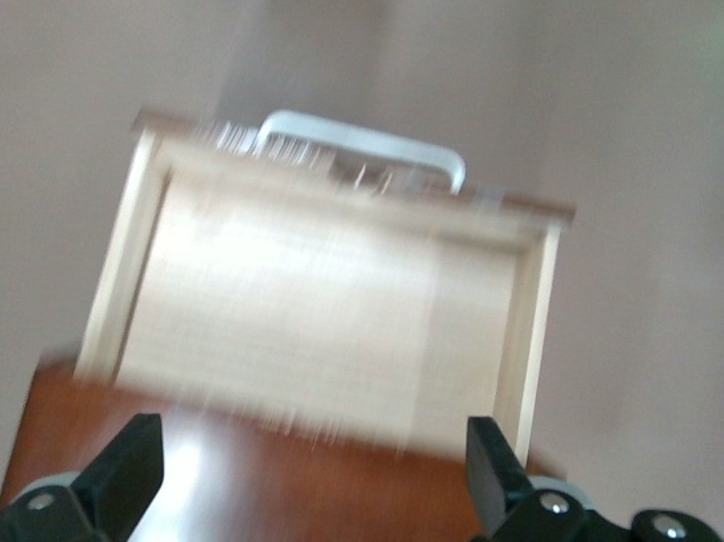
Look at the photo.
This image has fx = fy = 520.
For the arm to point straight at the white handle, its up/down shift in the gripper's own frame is 15 cm up.
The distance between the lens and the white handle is 53 cm.
